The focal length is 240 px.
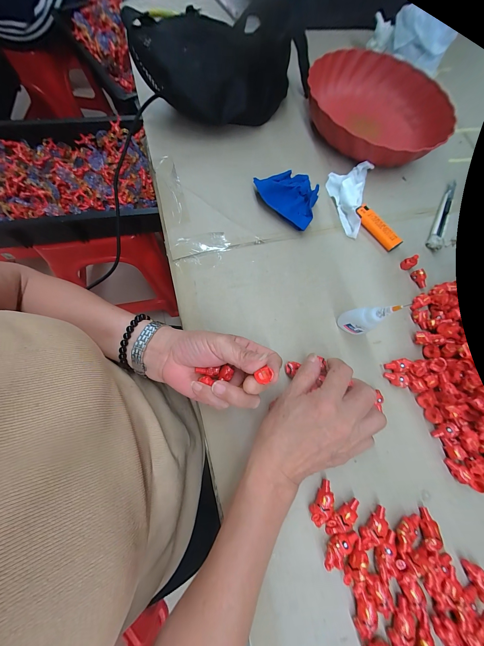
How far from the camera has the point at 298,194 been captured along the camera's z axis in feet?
1.157

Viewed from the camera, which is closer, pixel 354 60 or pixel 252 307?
pixel 252 307

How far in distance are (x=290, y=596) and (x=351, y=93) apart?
733 mm

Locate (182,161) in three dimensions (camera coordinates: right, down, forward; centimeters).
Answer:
(-9.5, -25.8, 38.5)

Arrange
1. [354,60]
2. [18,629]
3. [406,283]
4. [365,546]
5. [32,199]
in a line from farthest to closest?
[32,199], [354,60], [406,283], [365,546], [18,629]

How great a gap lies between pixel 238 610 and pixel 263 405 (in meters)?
0.161

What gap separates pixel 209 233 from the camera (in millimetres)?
333

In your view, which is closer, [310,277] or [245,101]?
[310,277]

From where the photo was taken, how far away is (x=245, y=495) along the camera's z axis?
214 mm

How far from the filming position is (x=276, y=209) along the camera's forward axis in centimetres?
34.1

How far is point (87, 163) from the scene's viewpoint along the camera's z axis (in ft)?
1.989

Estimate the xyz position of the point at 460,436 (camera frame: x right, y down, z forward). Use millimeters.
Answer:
(243, 126, 267)

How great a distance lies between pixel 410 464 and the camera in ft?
0.890

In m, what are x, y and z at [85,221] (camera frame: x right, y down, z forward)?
(-0.344, -0.221, 0.527)

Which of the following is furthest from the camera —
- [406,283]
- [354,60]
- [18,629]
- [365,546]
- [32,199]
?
[32,199]

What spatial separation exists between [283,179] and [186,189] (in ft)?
0.476

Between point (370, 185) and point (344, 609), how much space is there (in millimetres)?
535

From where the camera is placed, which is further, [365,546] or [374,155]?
[374,155]

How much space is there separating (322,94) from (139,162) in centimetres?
43.0

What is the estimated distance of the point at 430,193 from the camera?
399 mm

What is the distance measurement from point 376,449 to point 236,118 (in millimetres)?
523

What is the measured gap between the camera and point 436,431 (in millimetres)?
280

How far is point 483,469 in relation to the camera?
0.260 metres
